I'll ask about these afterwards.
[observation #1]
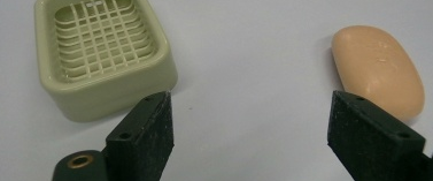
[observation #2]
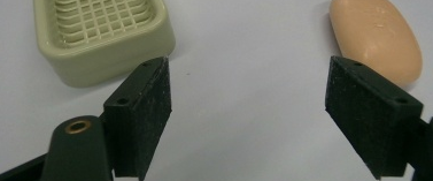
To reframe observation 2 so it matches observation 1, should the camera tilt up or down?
Up
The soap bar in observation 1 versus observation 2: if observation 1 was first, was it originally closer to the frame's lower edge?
Yes
